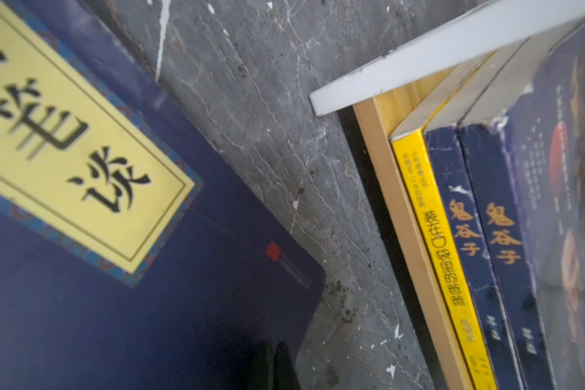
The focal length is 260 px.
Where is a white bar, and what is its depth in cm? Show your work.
Position in the image: (478, 45)
Edge pixels: (472, 9), (488, 52)
Span in the image = √((488 - 472)² + (52 - 9)²) = 46 px
Actual span ≈ 1.4 cm
Distance = focal length · actual span / span in the image = 260 · 1.4 / 46 = 7.9 cm
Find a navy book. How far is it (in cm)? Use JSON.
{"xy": [81, 314], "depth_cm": 6.8}
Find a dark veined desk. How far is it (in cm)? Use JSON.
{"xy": [260, 117], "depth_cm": 11.9}
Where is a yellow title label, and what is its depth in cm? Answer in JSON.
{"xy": [54, 137], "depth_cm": 6.6}
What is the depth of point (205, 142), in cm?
9.5
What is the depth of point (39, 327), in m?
0.06
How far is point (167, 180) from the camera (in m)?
0.09
